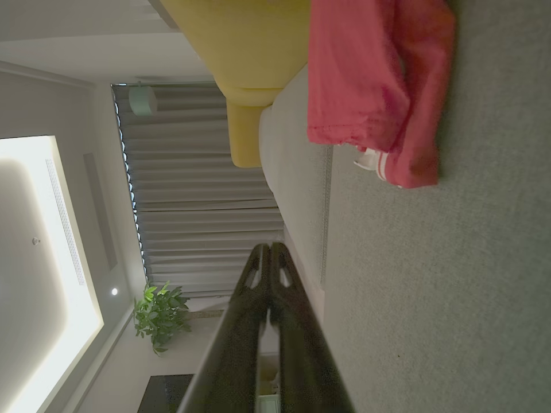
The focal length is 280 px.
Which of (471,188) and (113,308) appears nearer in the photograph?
(471,188)

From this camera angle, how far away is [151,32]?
157.7 cm

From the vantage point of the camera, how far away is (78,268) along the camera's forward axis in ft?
9.975

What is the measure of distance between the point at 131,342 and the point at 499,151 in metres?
4.063

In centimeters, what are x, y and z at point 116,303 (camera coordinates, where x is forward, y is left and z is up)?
(371.3, 218.7, -133.7)

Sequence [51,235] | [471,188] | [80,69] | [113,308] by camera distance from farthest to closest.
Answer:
1. [113,308]
2. [51,235]
3. [80,69]
4. [471,188]

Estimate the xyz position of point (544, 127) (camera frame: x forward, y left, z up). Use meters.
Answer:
(0.108, -0.102, 0.030)

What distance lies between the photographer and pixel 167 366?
294.3 cm

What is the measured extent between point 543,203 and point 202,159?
3.738m

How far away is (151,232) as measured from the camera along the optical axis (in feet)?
12.640

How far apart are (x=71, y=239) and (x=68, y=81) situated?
1.617 metres

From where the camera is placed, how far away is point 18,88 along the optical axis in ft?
7.394

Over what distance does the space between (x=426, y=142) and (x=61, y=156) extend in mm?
3472

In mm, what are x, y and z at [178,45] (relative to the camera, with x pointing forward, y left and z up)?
(1859, 621, 1030)

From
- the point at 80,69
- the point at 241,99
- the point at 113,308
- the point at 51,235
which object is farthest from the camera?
the point at 113,308

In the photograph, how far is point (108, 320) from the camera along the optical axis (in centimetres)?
345.5

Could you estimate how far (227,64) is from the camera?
0.935 meters

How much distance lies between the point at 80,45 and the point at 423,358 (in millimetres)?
2293

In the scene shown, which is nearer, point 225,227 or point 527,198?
point 527,198

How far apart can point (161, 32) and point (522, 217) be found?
1.895 m

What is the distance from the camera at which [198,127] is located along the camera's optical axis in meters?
3.551

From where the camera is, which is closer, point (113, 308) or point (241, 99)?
point (241, 99)

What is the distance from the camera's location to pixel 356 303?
0.918ft
